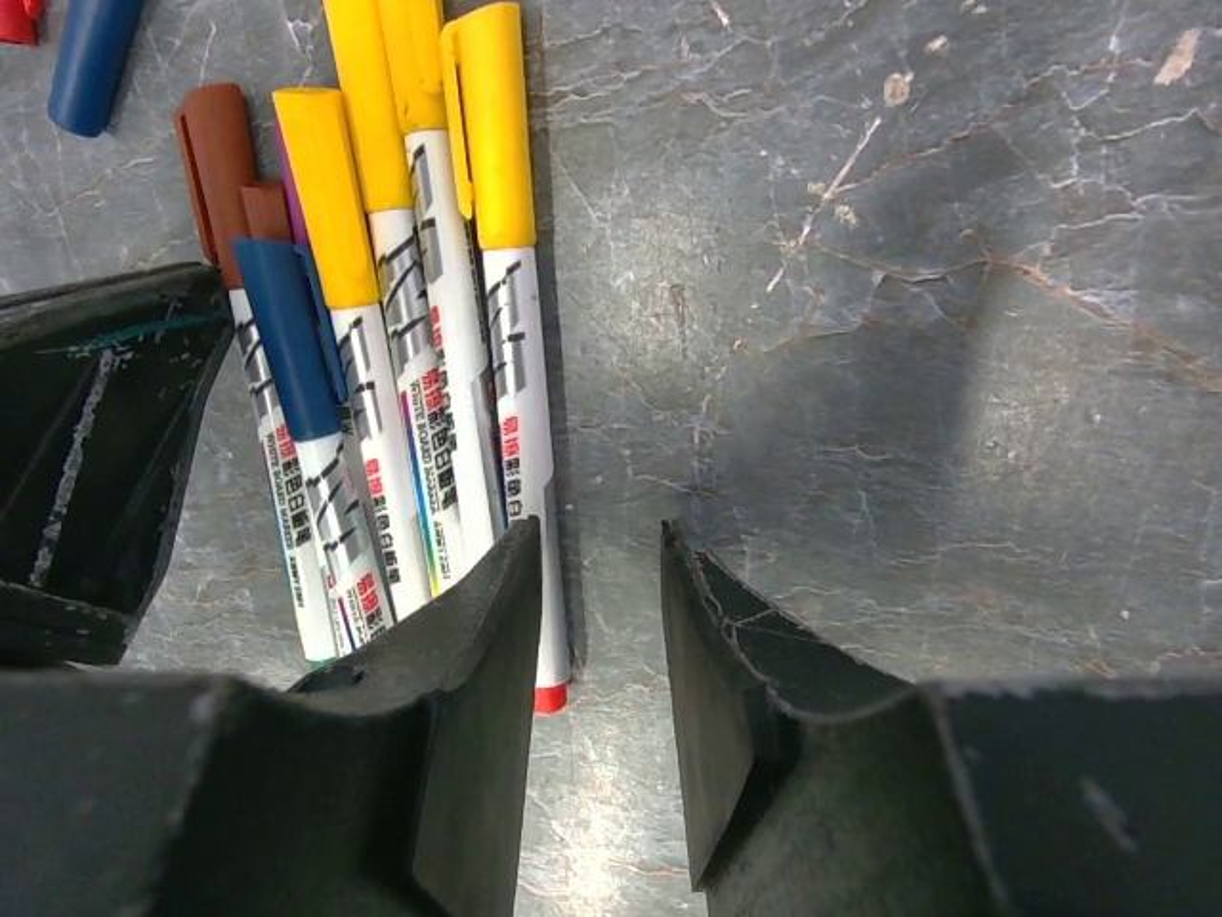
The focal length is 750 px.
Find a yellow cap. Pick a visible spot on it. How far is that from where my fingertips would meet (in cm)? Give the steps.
Where the fingertips would meet: pixel (601, 545), depth ≈ 14.9 cm
Yellow cap: pixel (312, 123), depth ≈ 14.1 cm
Ahead = object depth - fingertip depth = 14.1 - 14.9 = -0.8 cm
Right of the fingertips ≈ -5.5 cm
Down from the fingertips ≈ -8.1 cm
Total distance = √(ahead² + right² + down²) = √((-0.8)² + (-5.5)² + (-8.1)²) = 9.8 cm
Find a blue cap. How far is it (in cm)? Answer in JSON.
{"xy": [79, 62], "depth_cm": 16.4}
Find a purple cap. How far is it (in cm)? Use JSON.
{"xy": [291, 186], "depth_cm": 14.9}
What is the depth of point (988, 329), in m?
0.121
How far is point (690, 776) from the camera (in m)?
0.099
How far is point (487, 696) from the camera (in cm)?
7.8
